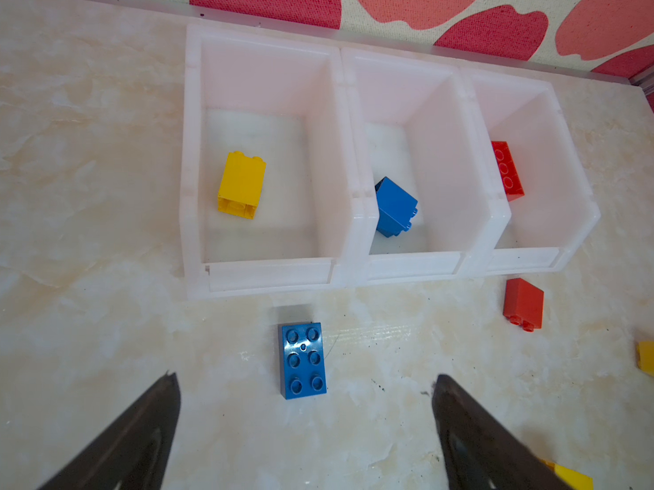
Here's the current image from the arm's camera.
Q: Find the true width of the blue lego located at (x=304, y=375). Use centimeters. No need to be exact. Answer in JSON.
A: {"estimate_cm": 3}
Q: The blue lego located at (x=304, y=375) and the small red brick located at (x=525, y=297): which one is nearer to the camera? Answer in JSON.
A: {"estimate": "blue lego"}
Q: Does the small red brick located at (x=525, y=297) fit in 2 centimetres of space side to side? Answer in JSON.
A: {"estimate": false}
